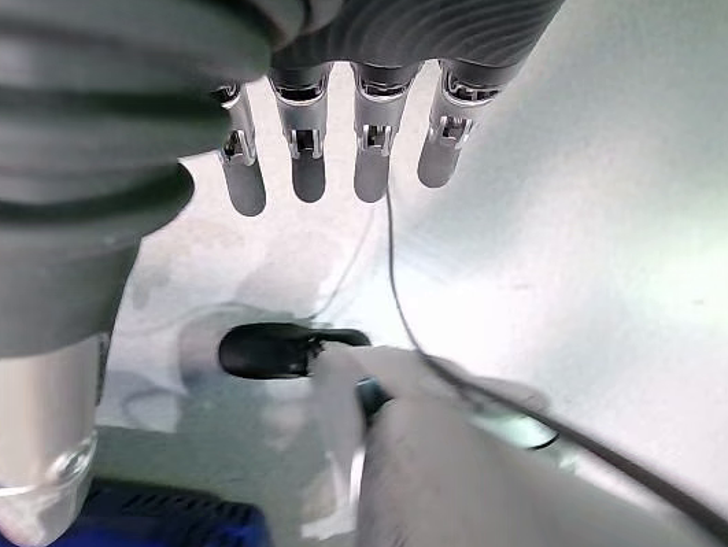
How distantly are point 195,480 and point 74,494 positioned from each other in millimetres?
515

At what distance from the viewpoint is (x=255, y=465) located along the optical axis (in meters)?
0.533

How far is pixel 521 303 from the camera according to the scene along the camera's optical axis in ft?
2.002

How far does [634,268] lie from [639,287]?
28 mm

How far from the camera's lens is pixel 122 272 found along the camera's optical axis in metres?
0.057

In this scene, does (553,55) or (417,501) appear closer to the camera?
(417,501)

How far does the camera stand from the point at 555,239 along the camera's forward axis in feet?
2.035

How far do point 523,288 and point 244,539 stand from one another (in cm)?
45.7

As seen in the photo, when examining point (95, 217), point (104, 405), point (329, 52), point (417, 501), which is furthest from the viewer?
point (104, 405)

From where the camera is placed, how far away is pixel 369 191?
0.691 feet

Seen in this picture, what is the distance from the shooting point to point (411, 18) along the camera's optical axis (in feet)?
0.233

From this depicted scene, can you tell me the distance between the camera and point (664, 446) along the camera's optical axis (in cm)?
64.5

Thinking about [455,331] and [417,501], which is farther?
[455,331]

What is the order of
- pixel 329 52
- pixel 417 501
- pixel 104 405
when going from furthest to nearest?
pixel 104 405
pixel 417 501
pixel 329 52

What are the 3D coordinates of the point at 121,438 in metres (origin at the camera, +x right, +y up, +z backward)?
(-0.303, -0.206, -0.512)

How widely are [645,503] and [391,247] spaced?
483mm

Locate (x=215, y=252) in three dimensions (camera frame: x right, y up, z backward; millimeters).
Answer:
(-191, 26, -545)

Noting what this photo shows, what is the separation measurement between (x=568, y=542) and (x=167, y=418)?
0.541 metres

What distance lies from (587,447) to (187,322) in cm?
49.8

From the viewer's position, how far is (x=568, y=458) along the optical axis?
13.3cm

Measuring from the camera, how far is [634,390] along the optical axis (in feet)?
2.098

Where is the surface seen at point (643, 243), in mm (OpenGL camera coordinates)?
(388, 41, -641)
